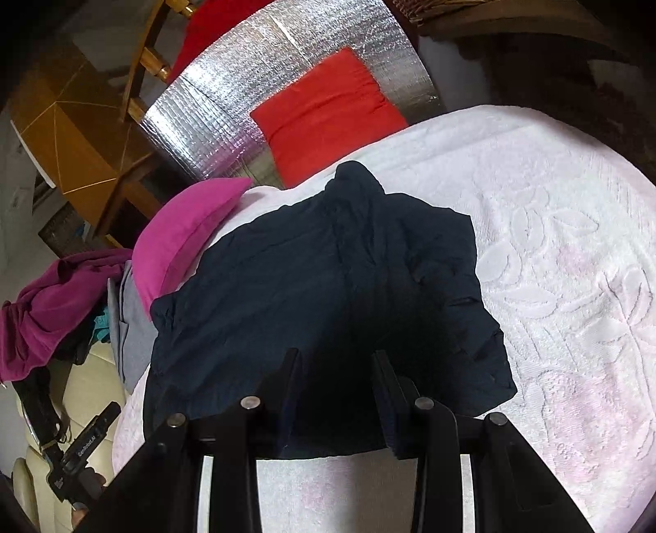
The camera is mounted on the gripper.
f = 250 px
In the comparison between the surface at x=167, y=219 and the surface at x=445, y=311, the closer to the camera is the surface at x=445, y=311.
In camera coordinates, the surface at x=338, y=248 has a depth of 24.3 centimeters.
From where the picture was taken, the surface at x=227, y=249 is about 31.3 centimeters away.
